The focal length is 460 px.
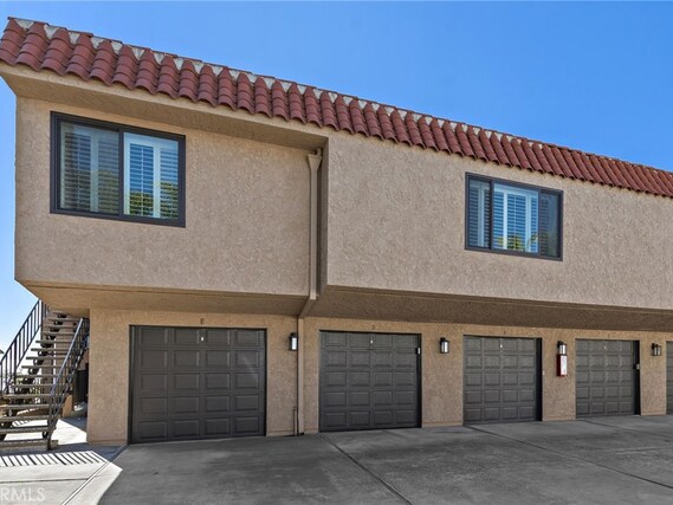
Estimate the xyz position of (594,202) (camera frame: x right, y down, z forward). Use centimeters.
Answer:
(564, -109, 1038)

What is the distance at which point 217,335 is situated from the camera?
8.79 meters

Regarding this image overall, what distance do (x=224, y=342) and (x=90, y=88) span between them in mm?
4876

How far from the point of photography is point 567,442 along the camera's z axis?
8.83 meters

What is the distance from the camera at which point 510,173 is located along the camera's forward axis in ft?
31.3

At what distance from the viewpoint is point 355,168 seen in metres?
8.11

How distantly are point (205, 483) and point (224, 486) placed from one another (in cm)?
31

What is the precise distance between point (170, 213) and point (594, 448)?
836 cm

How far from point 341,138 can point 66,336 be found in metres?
7.93

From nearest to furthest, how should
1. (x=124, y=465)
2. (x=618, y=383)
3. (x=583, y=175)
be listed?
(x=124, y=465) → (x=583, y=175) → (x=618, y=383)

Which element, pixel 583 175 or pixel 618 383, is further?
pixel 618 383

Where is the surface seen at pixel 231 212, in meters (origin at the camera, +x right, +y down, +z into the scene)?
(-1.76, -0.67, 7.69)

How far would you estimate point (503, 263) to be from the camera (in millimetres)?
9395

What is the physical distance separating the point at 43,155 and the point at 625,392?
14299 mm

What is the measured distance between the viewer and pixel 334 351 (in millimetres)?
9567

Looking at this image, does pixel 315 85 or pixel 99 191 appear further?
pixel 315 85

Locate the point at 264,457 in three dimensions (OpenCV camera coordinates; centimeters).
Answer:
(-113, 320, 722)

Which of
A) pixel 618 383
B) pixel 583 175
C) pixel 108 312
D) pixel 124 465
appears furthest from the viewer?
pixel 618 383

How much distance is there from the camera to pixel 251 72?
313 inches

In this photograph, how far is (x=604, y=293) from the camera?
10360 mm

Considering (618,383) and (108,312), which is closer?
(108,312)

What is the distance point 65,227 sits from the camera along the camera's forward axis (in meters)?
6.64

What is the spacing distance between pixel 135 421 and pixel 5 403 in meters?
2.70
